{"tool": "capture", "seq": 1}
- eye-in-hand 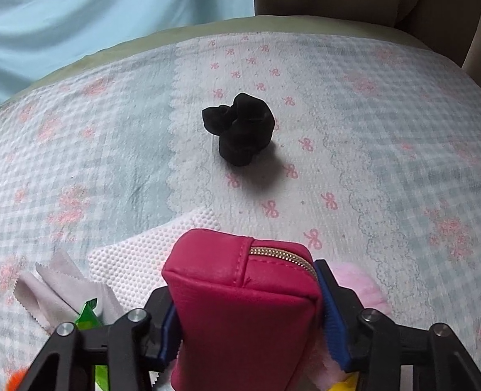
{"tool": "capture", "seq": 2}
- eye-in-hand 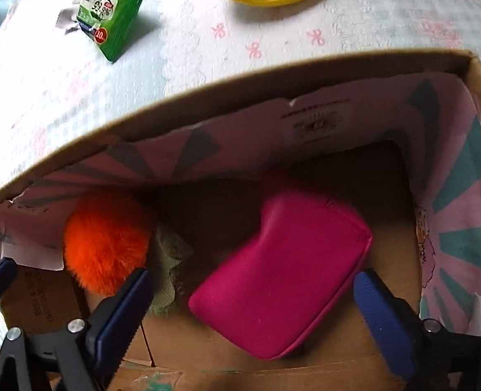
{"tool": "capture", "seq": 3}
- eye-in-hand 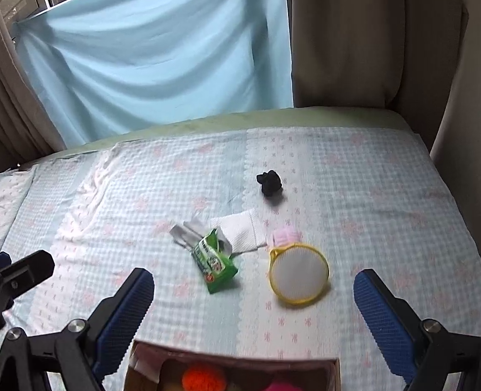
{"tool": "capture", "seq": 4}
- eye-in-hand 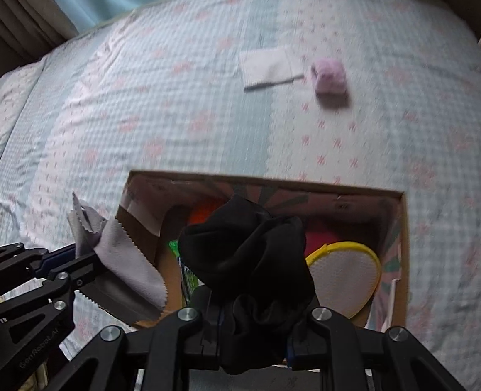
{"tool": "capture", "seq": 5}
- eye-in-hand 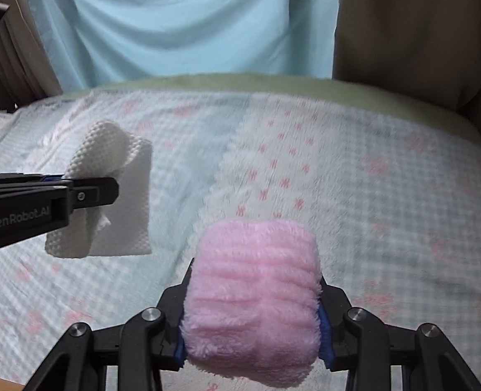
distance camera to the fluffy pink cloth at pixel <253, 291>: 8.3 centimeters
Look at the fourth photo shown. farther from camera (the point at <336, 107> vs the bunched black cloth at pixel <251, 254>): the point at <336, 107>
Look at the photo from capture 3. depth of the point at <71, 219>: 67.6 centimeters
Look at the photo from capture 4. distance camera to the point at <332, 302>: 23.8 centimeters
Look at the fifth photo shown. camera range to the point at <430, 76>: 40.6 centimeters
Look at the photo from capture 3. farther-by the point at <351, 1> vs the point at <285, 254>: 6.7 centimeters
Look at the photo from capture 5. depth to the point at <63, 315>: 25.9 centimeters
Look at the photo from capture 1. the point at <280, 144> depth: 22.6 centimeters
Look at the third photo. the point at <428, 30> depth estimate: 49.0 centimeters
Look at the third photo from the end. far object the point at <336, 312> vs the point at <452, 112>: the point at <452, 112>
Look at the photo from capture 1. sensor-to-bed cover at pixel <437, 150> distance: 21.2 centimeters
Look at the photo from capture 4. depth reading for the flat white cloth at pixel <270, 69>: 41.7 centimeters
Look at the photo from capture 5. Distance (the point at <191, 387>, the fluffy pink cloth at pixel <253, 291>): 21.0 centimeters
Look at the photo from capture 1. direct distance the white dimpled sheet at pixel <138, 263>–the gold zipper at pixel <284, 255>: 12.3 centimeters
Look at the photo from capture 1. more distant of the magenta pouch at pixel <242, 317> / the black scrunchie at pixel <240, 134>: the black scrunchie
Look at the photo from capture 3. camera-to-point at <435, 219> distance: 45.8 centimeters
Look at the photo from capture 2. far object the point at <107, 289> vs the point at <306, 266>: the point at <107, 289>
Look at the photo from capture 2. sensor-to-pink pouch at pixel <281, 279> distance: 11.7 centimeters
